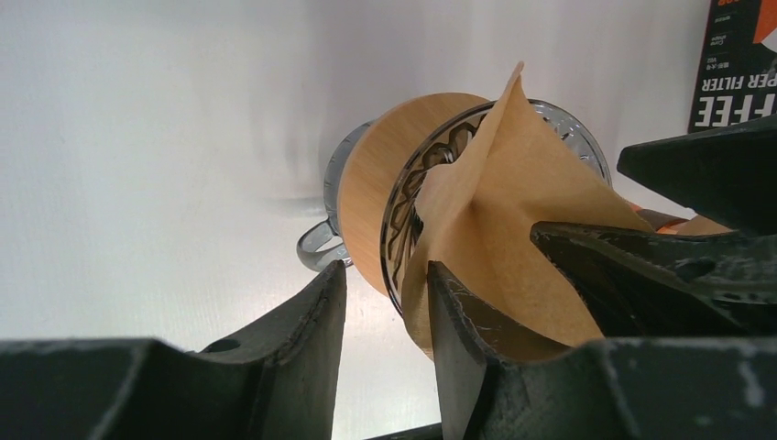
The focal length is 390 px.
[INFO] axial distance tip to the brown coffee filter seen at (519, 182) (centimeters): 2.0
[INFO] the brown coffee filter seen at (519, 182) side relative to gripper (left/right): right
